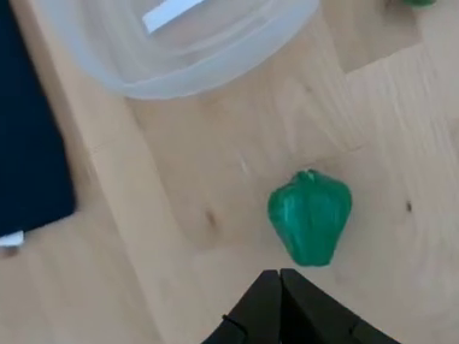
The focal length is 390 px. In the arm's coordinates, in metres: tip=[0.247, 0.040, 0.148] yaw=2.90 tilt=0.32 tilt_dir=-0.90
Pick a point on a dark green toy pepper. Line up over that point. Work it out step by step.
Dark green toy pepper: pixel (311, 205)
Where the gripper would land: (311, 218)
Error right in the picture: about -0.001 m
Error up in the picture: about 0.007 m
Picture right, in the arm's axes = (cos(yaw), sin(yaw)) = (cos(2.90), sin(2.90)) = (-0.971, 0.239)
Picture up, in the arm's axes = (-sin(yaw), cos(yaw)) = (-0.239, -0.971)
Move = error right * picture right + error up * picture up = -0.001 * (-0.971, 0.239) + 0.007 * (-0.239, -0.971) = (-0.001, -0.007) m
Target = tip + move = (0.247, 0.040) + (-0.001, -0.007) = (0.246, 0.033) m
Length of the move = sqrt((-0.001)^2 + (-0.007)^2) = 0.007 m
Lined up before the move (within 0.02 m)? 0.007 < 0.02, so yes
